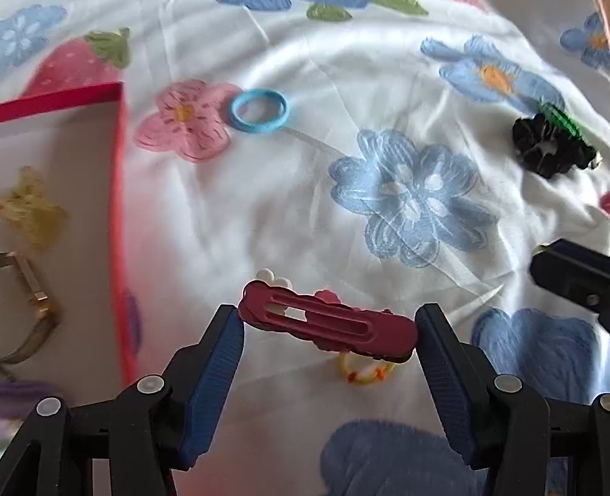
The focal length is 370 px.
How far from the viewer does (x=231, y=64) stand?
264 millimetres

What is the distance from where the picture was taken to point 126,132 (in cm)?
23.1

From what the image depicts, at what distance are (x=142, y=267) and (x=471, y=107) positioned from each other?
10.97 inches

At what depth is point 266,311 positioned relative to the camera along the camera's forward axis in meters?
0.120

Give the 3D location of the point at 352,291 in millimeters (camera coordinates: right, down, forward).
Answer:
(24, 22, 191)

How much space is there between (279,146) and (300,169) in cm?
2.3

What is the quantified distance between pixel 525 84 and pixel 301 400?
0.391m

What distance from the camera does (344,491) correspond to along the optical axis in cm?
13.4

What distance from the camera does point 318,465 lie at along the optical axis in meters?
0.140

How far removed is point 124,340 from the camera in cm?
13.3

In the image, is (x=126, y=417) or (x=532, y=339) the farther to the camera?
(x=532, y=339)

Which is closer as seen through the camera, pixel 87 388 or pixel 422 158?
pixel 87 388

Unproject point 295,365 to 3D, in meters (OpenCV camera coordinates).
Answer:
(-0.004, 0.052, 0.161)

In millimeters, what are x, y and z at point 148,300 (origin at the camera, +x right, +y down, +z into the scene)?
(-75, 26, 167)

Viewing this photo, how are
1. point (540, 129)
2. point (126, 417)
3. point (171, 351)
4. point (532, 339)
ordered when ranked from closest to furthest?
1. point (126, 417)
2. point (171, 351)
3. point (532, 339)
4. point (540, 129)

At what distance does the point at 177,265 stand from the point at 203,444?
0.119m

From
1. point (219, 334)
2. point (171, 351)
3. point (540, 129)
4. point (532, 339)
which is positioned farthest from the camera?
point (540, 129)

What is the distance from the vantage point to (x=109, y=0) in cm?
29.0

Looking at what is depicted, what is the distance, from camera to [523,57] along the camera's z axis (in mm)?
381

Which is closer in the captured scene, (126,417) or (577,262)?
(126,417)

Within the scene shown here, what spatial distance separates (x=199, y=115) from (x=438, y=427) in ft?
0.779

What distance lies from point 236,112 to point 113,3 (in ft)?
0.743

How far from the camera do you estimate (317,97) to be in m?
0.259
